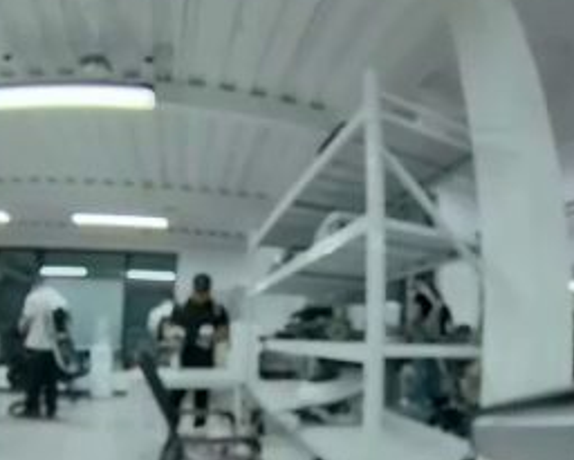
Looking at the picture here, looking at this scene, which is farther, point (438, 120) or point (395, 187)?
point (395, 187)

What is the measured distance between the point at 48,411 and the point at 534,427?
15.682 feet

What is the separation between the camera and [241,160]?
12.358 ft

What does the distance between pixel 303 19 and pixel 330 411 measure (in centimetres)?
223.8

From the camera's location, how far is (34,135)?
2.996 metres

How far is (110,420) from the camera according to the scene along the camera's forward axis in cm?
332.4

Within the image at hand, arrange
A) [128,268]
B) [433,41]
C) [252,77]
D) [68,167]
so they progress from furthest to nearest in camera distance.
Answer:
1. [128,268]
2. [68,167]
3. [252,77]
4. [433,41]

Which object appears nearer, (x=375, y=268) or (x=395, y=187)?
(x=375, y=268)

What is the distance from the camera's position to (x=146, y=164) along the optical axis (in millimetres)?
3790

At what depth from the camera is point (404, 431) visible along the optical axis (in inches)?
50.62

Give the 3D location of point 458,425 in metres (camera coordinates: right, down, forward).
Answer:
(0.864, 0.926, 1.356)

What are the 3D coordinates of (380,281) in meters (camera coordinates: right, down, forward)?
(0.283, 0.150, 0.998)

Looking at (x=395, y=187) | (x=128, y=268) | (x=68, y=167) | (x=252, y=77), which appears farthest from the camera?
(x=128, y=268)

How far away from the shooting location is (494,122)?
1185 millimetres

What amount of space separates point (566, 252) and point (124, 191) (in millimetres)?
4512

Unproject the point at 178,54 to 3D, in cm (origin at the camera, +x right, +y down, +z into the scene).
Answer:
(-73.7, -123.4, 230.5)

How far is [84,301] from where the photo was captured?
4933mm

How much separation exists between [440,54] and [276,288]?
1.981 metres

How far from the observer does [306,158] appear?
369.4cm

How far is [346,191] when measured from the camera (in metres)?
1.919

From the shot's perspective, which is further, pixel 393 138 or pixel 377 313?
pixel 393 138

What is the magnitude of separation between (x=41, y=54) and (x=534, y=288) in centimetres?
310.3

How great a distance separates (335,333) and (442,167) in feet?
3.827
